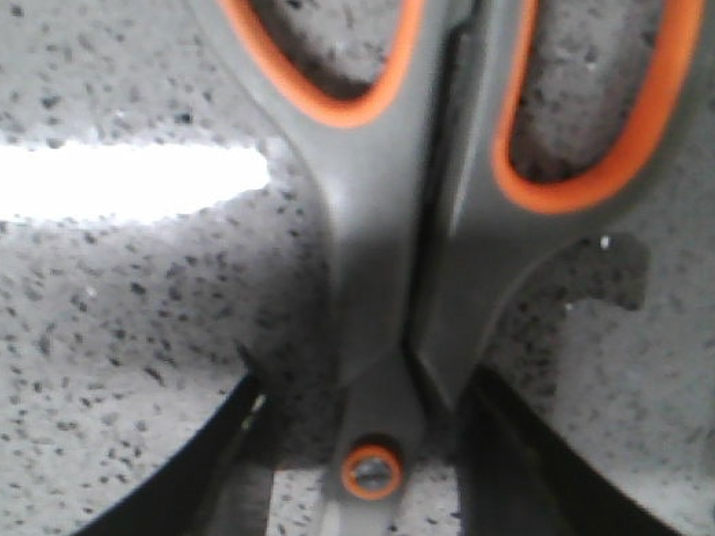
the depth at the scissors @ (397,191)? The scissors @ (397,191) sits about 3.9 in away.
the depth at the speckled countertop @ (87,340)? The speckled countertop @ (87,340) sits about 4.8 in away.
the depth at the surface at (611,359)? The surface at (611,359) sits about 4.8 in away.
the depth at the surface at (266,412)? The surface at (266,412) sits about 4.1 in away.
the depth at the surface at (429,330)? The surface at (429,330) sits about 4.3 in away.
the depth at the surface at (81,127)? The surface at (81,127) sits about 4.2 in away.
